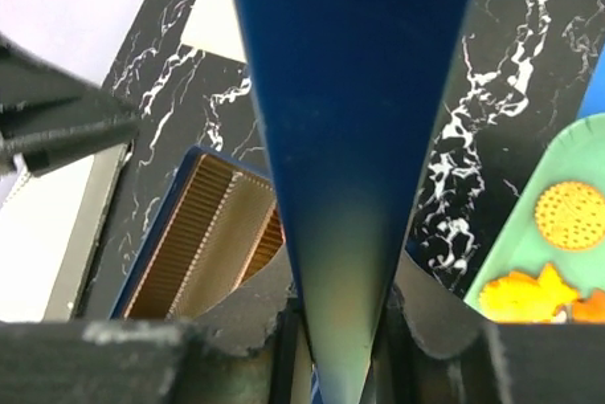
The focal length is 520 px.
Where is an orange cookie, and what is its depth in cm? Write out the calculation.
Pixel: (572, 212)
Edges: (571, 182), (571, 251)
Size in the image = 251 - 182 = 69 px
Physical size: about 4.7 cm
Depth = focal length * physical size / size in the image = 520 * 4.7 / 69 = 35.4 cm
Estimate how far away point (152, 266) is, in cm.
47.1
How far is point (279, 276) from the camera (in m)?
0.100
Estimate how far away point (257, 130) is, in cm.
54.2
